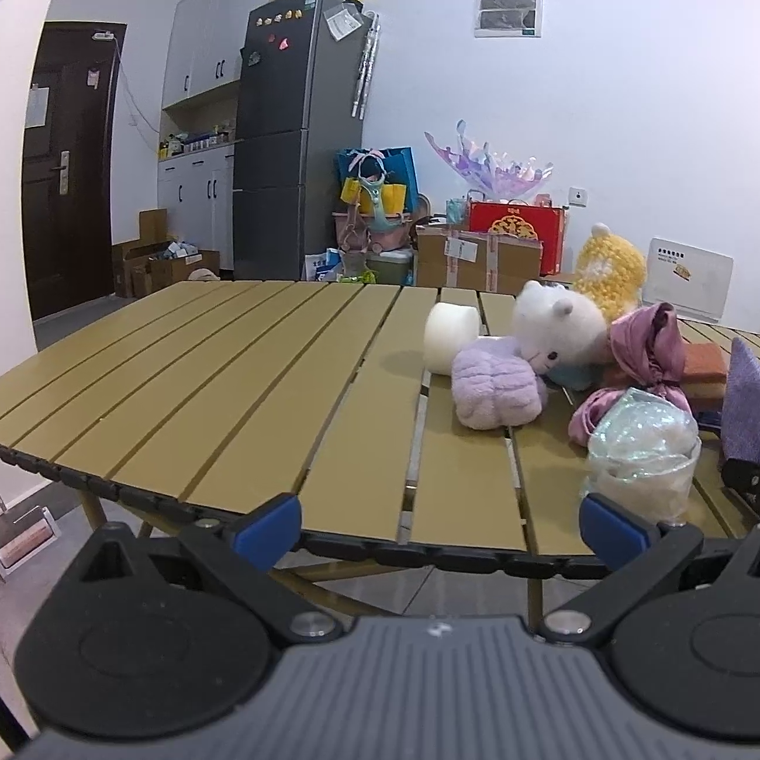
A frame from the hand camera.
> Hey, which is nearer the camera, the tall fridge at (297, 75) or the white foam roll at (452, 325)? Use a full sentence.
Between the tall fridge at (297, 75) and the white foam roll at (452, 325), the lens is nearest to the white foam roll.
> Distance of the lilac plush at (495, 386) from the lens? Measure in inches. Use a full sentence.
The lilac plush at (495, 386) sits 10.8 in from the camera.
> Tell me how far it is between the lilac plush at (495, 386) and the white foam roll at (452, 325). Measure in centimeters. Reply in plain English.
Straight-line distance, the lilac plush at (495, 386) to the white foam roll at (452, 325): 8.7 cm.
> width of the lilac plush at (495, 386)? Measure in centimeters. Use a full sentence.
To fit around the lilac plush at (495, 386), the fingers should spread 5.7 cm.
